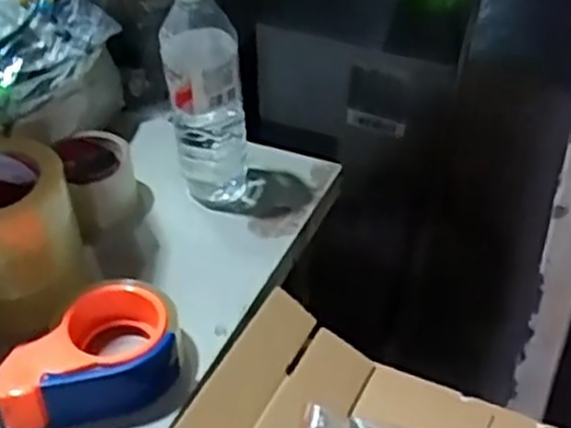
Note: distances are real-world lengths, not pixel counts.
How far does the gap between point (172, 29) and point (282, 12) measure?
70.2cm

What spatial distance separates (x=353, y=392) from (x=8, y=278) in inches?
11.83

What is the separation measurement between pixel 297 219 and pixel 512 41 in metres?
0.26

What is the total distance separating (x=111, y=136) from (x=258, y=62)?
0.923 feet

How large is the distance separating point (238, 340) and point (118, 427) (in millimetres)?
127

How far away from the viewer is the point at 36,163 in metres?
0.66

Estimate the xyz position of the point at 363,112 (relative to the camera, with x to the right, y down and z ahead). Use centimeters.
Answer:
(8.7, -11.5, 92.4)

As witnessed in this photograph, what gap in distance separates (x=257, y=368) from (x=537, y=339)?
31.9 centimetres

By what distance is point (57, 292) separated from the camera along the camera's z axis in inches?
26.64

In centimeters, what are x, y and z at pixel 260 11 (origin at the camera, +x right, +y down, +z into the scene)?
(-4.3, -34.4, 136.8)

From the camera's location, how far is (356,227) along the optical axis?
101.1cm

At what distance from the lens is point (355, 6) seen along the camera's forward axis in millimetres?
1233

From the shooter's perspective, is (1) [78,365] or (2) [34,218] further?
(2) [34,218]

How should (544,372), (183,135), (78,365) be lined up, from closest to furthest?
(78,365) < (183,135) < (544,372)

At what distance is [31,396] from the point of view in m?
0.56

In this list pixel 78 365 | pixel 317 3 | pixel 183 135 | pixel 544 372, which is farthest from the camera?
pixel 317 3

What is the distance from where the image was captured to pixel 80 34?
2.755 feet

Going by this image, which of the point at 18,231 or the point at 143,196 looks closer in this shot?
the point at 18,231

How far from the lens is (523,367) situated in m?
0.86

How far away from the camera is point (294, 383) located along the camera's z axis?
65.5 cm

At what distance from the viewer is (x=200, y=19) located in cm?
70.1

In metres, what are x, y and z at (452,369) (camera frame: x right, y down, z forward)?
(0.218, 0.204, 1.091)
